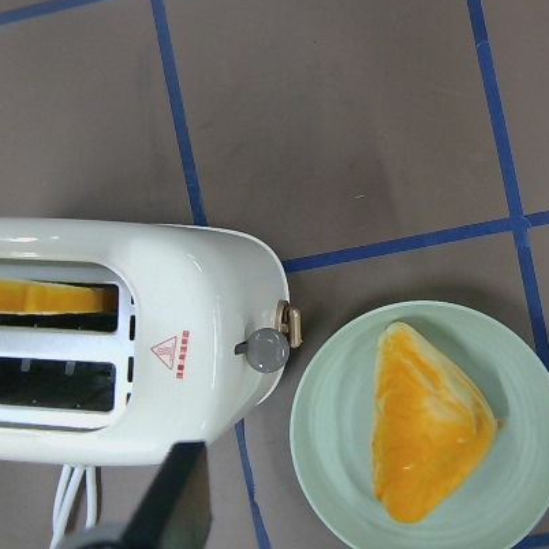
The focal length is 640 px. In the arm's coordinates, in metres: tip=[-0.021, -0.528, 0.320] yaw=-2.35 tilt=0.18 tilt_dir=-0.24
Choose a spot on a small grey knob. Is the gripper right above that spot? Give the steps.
Small grey knob: at (266, 347)
Spot straight below the gripper: (406, 314)
Offset right in the image ≈ -0.075 m
Offset up in the image ≈ -0.002 m
Image right, in the arm's axes = (cos(yaw), sin(yaw)) = (cos(-2.35), sin(-2.35)) = (-0.703, -0.711)
Image up, in the arm's axes = (-sin(yaw), cos(yaw)) = (0.711, -0.703)
Move = offset right * image right + offset up * image up = -0.075 * (-0.703, -0.711) + (-0.002) * (0.711, -0.703) = (0.051, 0.055) m
Target = tip + move = (-0.021, -0.528) + (0.051, 0.055) = (0.030, -0.473) m
Distance to move = sqrt(0.051^2 + 0.055^2) = 0.075 m
Lined up (within 0.02 m)? 0.075 >= 0.02, so no
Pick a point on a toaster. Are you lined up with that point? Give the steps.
Toaster: at (150, 372)
Spot straight below the gripper: (406, 314)
Offset right in the image ≈ -0.131 m
Offset up in the image ≈ -0.011 m
Image right, in the arm's axes = (cos(yaw), sin(yaw)) = (cos(-2.35), sin(-2.35)) = (-0.703, -0.711)
Image up, in the arm's axes = (-sin(yaw), cos(yaw)) = (0.711, -0.703)
Move = offset right * image right + offset up * image up = -0.131 * (-0.703, -0.711) + (-0.011) * (0.711, -0.703) = (0.084, 0.101) m
Target = tip + move = (-0.021, -0.528) + (0.084, 0.101) = (0.063, -0.427) m
Distance to move = sqrt(0.084^2 + 0.101^2) = 0.131 m
Lined up (within 0.02 m)? 0.131 >= 0.02, so no
